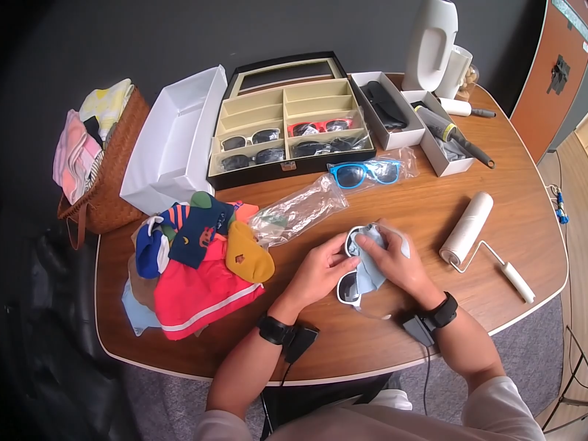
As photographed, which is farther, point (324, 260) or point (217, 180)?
point (217, 180)

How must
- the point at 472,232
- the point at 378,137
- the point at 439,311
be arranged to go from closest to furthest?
the point at 439,311
the point at 472,232
the point at 378,137

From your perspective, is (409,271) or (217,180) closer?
(409,271)

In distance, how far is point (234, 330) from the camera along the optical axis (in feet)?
1.269

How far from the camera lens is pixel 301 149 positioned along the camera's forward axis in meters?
0.445

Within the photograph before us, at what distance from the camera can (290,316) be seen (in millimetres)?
311

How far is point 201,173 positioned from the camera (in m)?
0.420

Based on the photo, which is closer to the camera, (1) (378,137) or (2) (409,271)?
(2) (409,271)

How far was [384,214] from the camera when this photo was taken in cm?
39.5

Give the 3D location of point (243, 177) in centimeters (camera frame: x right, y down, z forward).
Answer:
(-10.6, -9.0, 46.2)

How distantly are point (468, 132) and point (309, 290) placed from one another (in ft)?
1.858

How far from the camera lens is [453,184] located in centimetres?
39.0

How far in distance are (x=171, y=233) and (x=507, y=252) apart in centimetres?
66.3

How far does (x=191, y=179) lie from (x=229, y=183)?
100 mm

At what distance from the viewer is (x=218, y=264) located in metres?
0.377

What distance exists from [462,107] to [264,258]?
61.9 cm

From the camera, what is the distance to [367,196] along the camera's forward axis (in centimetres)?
41.2

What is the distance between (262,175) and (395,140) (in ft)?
0.928

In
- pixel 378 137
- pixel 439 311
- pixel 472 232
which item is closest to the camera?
pixel 439 311

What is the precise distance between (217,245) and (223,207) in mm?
64

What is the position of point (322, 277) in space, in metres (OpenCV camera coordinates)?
(0.039, 0.081, 0.313)

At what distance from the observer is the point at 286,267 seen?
1.292 feet

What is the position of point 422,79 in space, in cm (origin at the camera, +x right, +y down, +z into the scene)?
(31.2, -36.4, 42.3)
